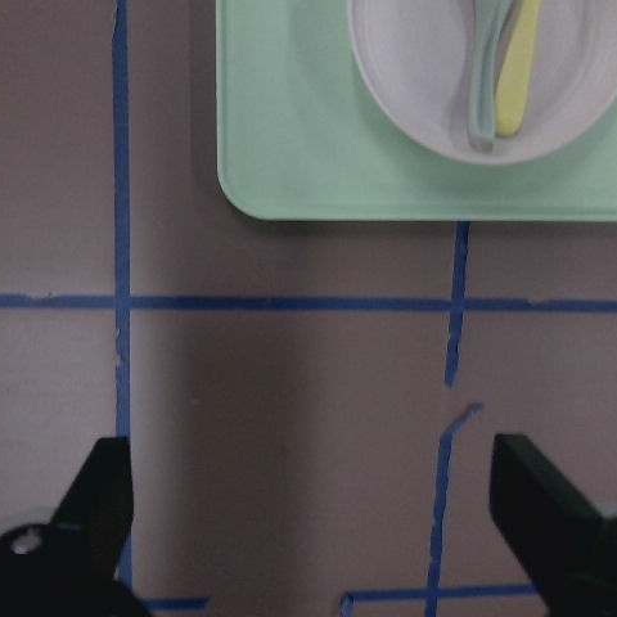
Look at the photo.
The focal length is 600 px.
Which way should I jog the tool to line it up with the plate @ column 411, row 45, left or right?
right
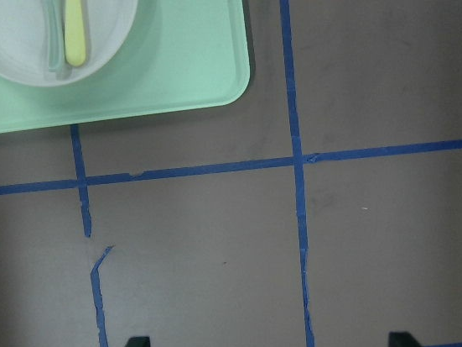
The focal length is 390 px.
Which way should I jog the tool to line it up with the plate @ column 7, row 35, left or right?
left
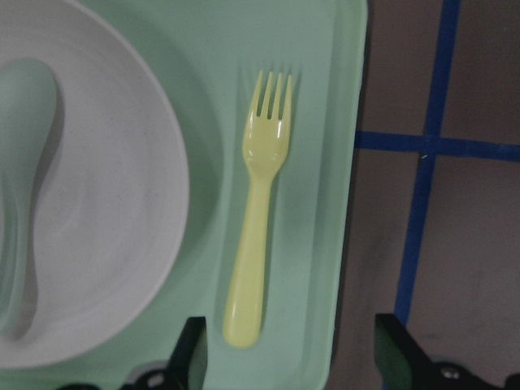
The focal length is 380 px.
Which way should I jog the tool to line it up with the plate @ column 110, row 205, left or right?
left
